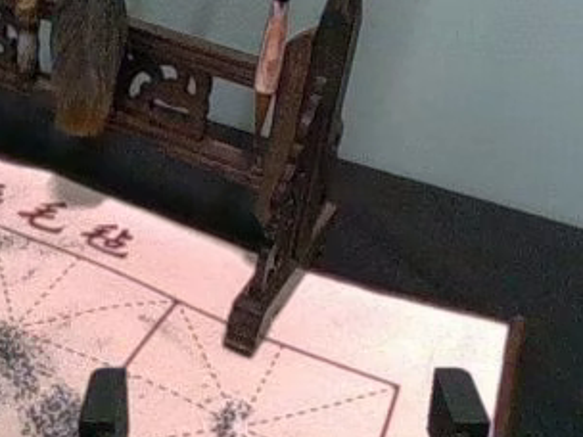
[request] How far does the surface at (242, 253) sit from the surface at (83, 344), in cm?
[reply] They're about 9.4 cm apart.
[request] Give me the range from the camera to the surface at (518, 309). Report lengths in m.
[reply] Around 0.368 m.
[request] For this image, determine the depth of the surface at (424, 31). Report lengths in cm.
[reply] I'd say 41.2 cm.
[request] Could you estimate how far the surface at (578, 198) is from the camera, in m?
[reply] It's roughly 0.432 m from the lens.
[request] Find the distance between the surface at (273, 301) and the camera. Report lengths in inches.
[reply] It's roughly 12.5 in from the lens.
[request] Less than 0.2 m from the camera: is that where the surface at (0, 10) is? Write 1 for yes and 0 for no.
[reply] 0
